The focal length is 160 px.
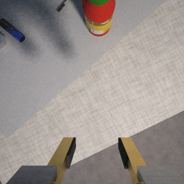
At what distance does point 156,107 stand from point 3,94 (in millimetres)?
296

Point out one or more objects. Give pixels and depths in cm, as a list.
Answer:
- bottle [98,5]: 18.8 cm
- battery [11,30]: 29.6 cm
- bolt [65,2]: 29.4 cm

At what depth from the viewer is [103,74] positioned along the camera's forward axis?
312mm

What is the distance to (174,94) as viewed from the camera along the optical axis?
30.9 centimetres

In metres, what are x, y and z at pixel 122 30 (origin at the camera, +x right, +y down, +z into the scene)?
(0.058, -0.116, 0.301)

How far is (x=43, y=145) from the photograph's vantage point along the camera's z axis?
329mm

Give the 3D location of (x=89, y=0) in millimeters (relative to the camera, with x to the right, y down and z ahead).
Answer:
(-3, -106, 185)

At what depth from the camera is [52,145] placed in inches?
12.93

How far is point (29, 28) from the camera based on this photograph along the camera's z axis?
0.309 metres

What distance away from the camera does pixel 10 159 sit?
33.5 cm

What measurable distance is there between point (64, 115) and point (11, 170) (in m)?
0.154

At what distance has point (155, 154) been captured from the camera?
1.237 meters

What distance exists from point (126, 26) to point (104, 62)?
78mm

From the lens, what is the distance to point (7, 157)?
335 millimetres

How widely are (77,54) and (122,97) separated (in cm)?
11.9
